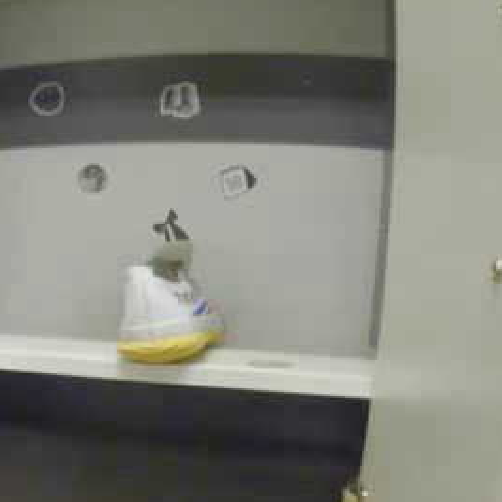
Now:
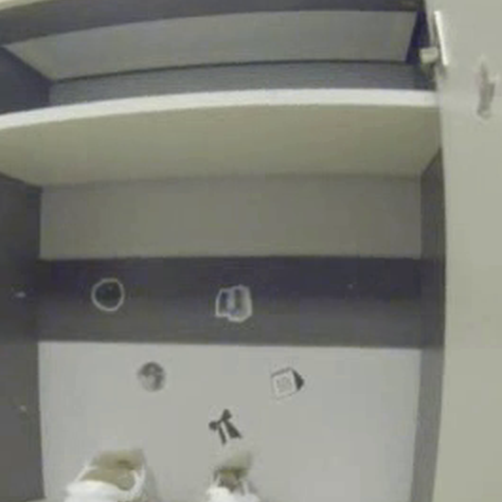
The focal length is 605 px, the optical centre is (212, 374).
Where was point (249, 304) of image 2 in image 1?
[196, 100]
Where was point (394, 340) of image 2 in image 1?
[352, 138]
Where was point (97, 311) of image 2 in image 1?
[36, 116]
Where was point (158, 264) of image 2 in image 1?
[98, 69]
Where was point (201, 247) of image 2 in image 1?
[144, 50]
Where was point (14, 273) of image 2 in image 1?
out of view
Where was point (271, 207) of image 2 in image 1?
[219, 9]
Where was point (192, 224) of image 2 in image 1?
[134, 28]
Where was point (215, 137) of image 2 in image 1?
out of view
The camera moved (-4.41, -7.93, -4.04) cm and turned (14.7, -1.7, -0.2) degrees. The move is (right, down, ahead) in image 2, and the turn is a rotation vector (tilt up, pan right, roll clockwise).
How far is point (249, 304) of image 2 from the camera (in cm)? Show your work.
Same point in image 1: (196, 100)
Lens distortion: too large to triangulate
Depth ≈ 73.0 cm
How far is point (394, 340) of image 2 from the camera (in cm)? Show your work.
Same point in image 1: (352, 138)
Lens distortion: too large to triangulate
Depth ≈ 69.8 cm
